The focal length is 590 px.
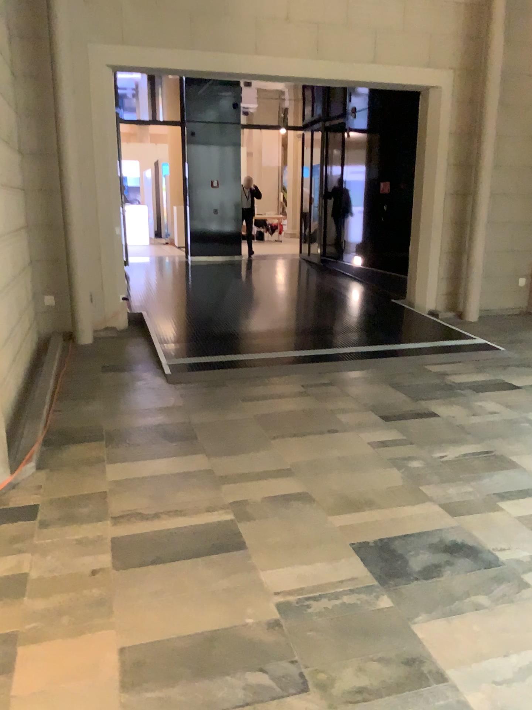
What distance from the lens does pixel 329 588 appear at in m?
2.39

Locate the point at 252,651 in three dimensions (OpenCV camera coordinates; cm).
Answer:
(-5, 104, 205)

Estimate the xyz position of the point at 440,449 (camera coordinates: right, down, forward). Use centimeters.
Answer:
(110, 61, 374)

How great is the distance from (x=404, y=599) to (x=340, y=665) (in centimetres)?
45

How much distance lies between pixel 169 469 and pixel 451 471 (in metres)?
1.65

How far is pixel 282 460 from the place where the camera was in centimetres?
359

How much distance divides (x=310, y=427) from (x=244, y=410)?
583 mm

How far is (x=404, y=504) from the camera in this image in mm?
3053

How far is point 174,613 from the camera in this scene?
2.25 meters

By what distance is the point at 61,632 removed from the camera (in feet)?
7.06

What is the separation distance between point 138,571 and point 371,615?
981mm

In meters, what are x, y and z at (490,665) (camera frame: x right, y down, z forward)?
(0.76, 1.06, 2.01)

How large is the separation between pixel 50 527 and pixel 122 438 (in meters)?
1.08

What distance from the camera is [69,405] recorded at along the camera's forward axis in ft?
14.5

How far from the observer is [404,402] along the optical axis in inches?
182

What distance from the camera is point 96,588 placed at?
240 cm

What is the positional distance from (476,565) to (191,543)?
49.7 inches

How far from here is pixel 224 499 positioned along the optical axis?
3125mm
